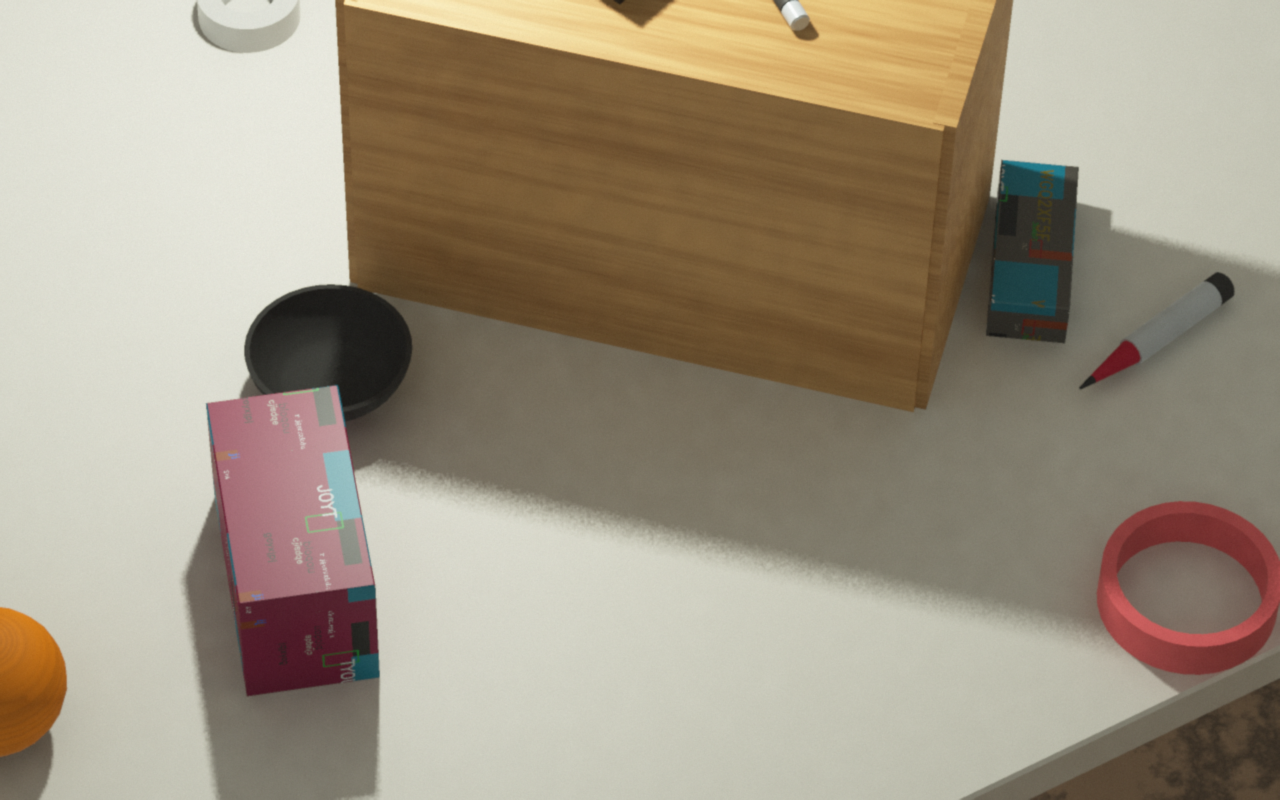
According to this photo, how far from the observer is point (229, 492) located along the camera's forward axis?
2.153 meters

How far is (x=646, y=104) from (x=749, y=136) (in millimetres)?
53

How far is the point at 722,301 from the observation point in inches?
89.20

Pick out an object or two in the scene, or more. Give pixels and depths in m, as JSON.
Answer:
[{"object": "bowl", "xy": [330, 346], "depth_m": 2.308}]

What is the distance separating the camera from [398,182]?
226.3 cm

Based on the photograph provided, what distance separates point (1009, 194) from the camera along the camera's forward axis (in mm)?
2351

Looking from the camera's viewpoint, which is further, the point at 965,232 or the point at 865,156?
the point at 965,232

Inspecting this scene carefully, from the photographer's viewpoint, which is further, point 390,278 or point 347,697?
point 390,278

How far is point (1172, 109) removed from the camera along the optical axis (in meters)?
2.432

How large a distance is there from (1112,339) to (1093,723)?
249mm

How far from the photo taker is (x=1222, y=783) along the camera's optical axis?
3.173 m

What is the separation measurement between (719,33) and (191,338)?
34.8 centimetres

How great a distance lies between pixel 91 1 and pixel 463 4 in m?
0.371

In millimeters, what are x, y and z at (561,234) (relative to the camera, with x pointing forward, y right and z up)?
(2260, -40, 85)

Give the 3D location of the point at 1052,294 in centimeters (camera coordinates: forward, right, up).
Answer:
(230.7, 21.7, 5.5)

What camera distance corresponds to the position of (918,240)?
7.183ft

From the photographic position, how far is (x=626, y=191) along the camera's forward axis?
222.1cm
